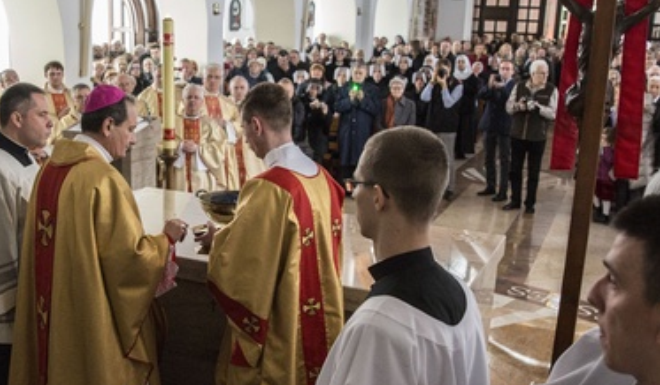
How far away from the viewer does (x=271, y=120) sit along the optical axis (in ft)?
10.4

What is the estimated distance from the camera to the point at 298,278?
10.2ft

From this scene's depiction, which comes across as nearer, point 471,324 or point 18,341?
point 471,324

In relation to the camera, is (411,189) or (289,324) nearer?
(411,189)

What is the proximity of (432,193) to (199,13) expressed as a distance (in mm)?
11745

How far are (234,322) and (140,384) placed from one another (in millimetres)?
478

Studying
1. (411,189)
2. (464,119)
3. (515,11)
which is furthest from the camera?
(515,11)

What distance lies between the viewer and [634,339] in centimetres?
127

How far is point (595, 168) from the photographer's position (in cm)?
346

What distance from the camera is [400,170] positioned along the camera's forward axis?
1.83 m

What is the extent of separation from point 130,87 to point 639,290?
8602mm

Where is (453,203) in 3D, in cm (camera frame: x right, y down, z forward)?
(152, 15, 1047)

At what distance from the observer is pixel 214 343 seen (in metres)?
3.75

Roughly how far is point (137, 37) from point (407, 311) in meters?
19.2

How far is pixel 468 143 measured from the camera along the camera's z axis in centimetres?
1396

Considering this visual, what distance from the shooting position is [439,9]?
102 ft

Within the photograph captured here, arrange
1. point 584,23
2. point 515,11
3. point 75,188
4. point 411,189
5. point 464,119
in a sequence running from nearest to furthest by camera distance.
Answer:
point 411,189, point 75,188, point 584,23, point 464,119, point 515,11

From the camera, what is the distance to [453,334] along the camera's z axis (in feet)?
5.83

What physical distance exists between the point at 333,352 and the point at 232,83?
7096 mm

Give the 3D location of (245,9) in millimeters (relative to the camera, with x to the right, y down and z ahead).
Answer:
(-2705, -5756, 26121)

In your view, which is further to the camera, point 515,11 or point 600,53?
point 515,11

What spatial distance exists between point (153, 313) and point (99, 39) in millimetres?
17578

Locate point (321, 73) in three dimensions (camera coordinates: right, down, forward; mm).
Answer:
(-144, -1694, 11888)
